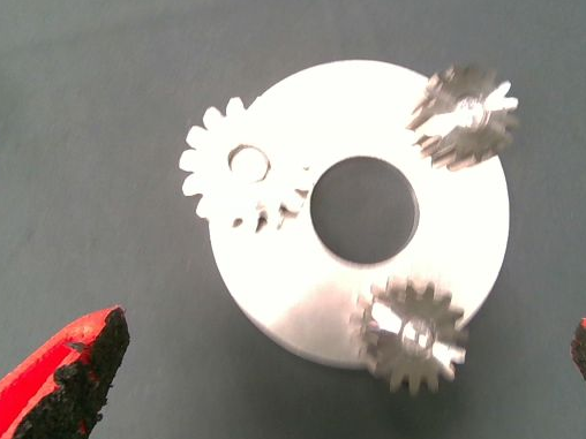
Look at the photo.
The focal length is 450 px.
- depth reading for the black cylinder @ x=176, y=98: Black cylinder not visible
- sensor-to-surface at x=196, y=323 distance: 20.1 cm
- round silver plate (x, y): x=458, y=217
